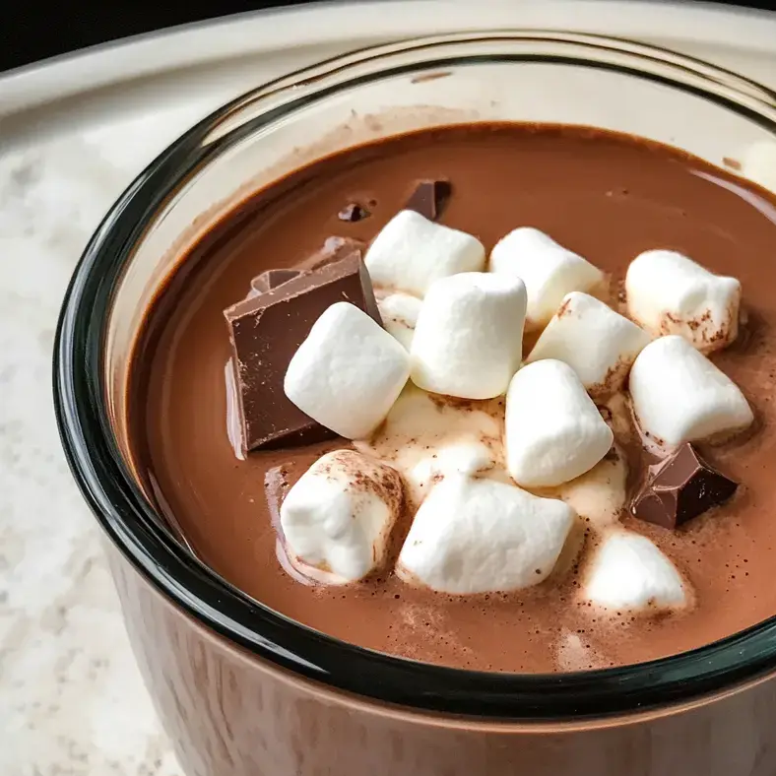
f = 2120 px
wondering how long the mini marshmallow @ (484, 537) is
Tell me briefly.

1.7 cm or so.

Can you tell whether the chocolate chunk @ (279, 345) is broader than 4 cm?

no

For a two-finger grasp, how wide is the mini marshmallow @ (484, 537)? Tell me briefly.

Somewhere near 1.1 cm.

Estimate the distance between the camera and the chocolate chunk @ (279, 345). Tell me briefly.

Around 23.4 cm.

